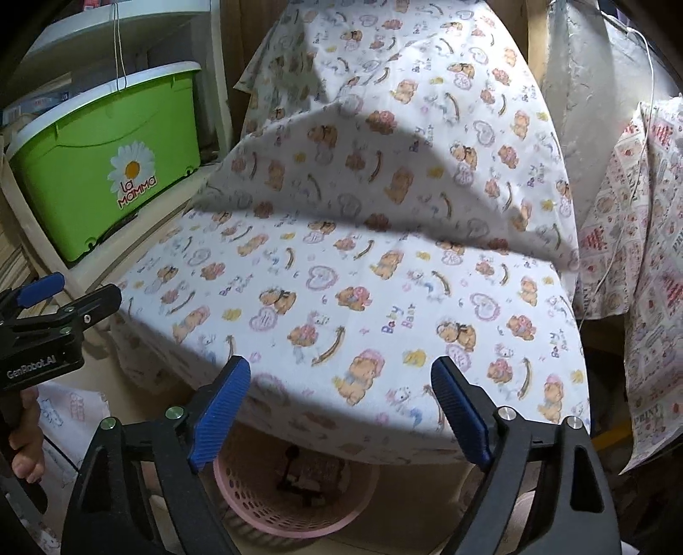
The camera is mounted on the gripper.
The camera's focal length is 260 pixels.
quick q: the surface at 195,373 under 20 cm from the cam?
No.

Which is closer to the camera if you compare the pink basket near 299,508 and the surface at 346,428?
The surface at 346,428.

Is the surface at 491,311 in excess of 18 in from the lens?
No.

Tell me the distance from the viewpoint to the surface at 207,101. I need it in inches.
17.5 in.

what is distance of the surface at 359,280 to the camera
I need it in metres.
0.261 m.

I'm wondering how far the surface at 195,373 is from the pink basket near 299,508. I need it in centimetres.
37.2 cm.

